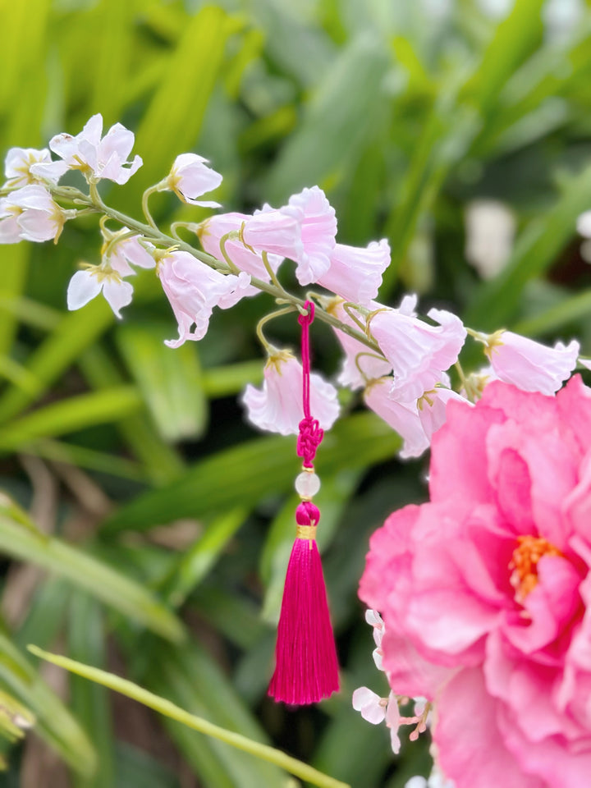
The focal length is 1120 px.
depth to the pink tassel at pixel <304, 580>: 0.249 metres
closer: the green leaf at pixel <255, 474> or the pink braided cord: the pink braided cord
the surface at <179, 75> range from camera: 0.506 metres
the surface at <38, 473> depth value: 0.562 metres
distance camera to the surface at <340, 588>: 0.510 metres
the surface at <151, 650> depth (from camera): 0.496 metres
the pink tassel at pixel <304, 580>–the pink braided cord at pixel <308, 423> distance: 0.035 metres
